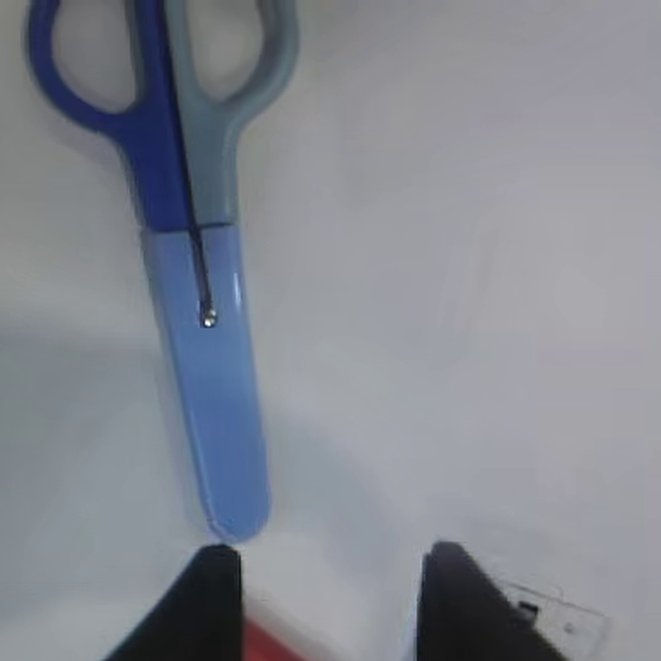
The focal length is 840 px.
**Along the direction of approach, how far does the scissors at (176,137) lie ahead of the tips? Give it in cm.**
7.4 centimetres.

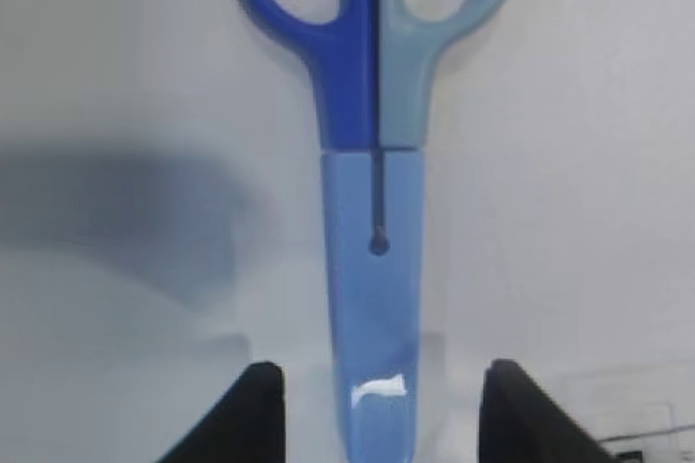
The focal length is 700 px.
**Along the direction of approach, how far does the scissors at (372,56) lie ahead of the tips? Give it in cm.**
3.5 centimetres.

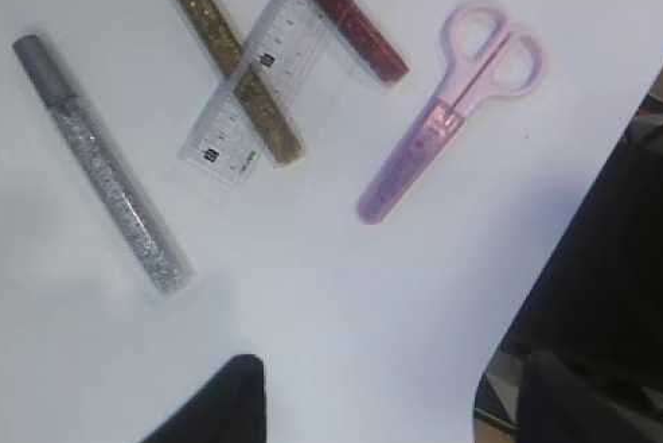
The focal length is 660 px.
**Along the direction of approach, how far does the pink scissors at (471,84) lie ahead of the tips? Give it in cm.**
22.3 centimetres.

